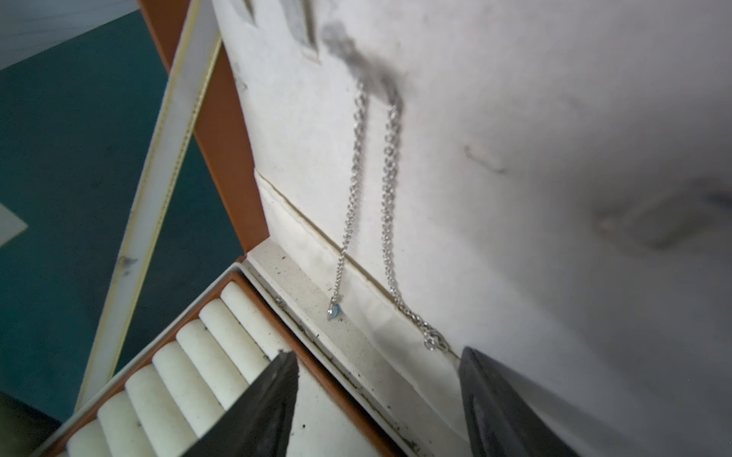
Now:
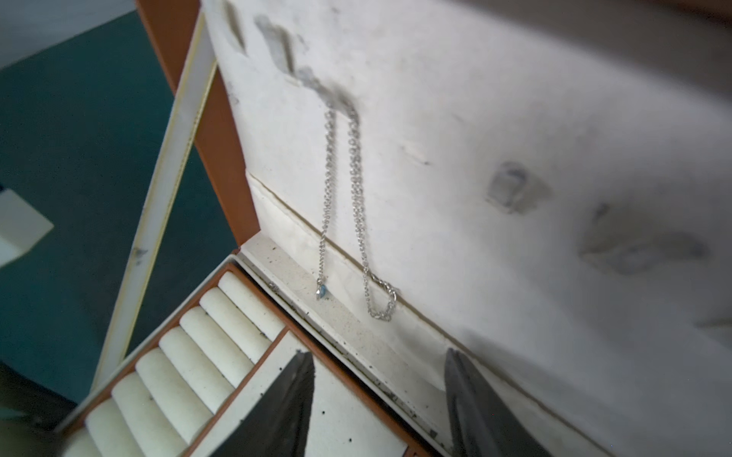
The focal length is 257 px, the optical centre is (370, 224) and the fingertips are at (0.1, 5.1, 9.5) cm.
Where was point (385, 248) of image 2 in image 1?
[418, 274]
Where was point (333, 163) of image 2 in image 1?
[360, 166]
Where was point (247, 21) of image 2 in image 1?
out of view
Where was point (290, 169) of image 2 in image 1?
[305, 171]
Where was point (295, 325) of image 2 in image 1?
[302, 349]
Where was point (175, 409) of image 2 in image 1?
[163, 440]
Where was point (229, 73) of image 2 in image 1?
[235, 51]
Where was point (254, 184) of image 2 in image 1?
[263, 186]
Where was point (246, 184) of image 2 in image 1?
[254, 185]
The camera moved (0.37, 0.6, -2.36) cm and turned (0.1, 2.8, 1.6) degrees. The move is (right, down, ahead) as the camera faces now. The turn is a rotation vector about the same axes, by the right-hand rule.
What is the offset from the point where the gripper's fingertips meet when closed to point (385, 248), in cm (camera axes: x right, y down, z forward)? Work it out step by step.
Same point in image 1: (418, 274)
Lens distortion: small
Corrected for the turn = (418, 274) rotated by (-0.1, -2.8, -1.6) degrees = (406, 273)
Parallax in y = 273 - 248 = 25 px
Pixels from centre = 273 - 224 = 49 px
Depth = (focal length · move down - pixels from centre · move ahead) / parallax = (257 · 0.6 - 49 · (-2.36)) / 25 = (154.2 - (-115.64)) / 25 = 269.84 / 25 = 10.8 cm
Right of the camera = (x - centre x) · depth / focal length = (385 - 370) · 10.8 / 257 = 0.6 cm
Down from the camera = (y - centre y) · depth / focal length = (248 - 224) · 10.8 / 257 = 1.0 cm
From the fingertips = (right, down, depth) - fingertips = (0.6, 1.0, 10.8) - (0.1, 5.1, 9.5) = (0.5, -4.1, 1.3) cm
Between the fingers? no
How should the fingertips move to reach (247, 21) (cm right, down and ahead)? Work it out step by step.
Same point in image 1: out of view, so can't triangulate
Depth by eye ≈ 8.3 cm
Right of the camera ≈ -4.0 cm
Down from the camera ≈ -6.1 cm
From the fingertips = (right, down, depth) - fingertips = (-4.0, -6.1, 8.3) - (0.1, 5.1, 9.5) = (-4.1, -11.2, -1.2) cm
Between the fingers? no
